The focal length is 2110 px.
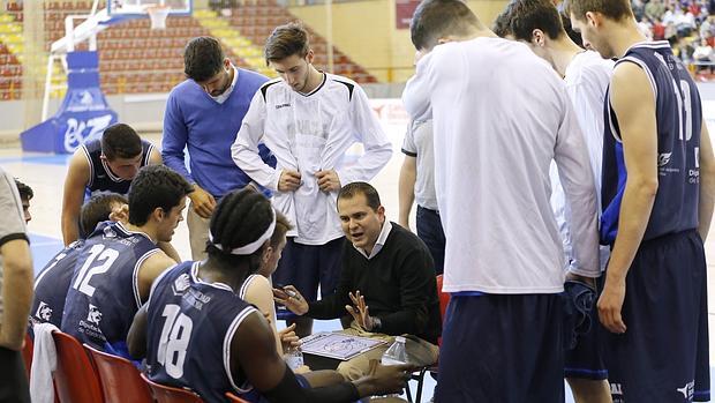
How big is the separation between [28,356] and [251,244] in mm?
1748

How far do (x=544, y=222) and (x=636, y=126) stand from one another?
41 centimetres

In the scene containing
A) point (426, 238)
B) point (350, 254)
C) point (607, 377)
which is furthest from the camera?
point (426, 238)

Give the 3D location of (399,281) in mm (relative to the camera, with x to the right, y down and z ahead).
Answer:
(171, 322, 8562)

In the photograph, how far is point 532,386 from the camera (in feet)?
20.9

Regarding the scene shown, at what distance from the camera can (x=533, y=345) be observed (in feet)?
20.6

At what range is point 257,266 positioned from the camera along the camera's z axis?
621 cm

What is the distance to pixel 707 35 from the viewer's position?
38719 mm

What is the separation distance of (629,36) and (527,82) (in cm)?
42

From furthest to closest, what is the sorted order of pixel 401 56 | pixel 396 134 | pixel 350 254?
pixel 401 56 → pixel 396 134 → pixel 350 254

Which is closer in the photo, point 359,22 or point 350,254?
point 350,254

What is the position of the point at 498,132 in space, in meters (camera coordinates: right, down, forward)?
(0.41, -0.20, 6.12)

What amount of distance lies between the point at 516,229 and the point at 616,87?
0.51 m

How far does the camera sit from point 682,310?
6484 mm

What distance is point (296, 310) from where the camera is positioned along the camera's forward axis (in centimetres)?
808

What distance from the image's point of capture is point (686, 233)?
6.52 meters

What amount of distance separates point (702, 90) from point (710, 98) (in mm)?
874

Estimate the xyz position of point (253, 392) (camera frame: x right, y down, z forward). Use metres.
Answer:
(-0.30, 0.54, 5.99)

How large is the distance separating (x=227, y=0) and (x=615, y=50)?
149 ft

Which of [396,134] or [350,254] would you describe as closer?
[350,254]

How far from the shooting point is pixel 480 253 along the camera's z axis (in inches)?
244

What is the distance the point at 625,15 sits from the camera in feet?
21.0

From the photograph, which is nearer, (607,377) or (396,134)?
(607,377)
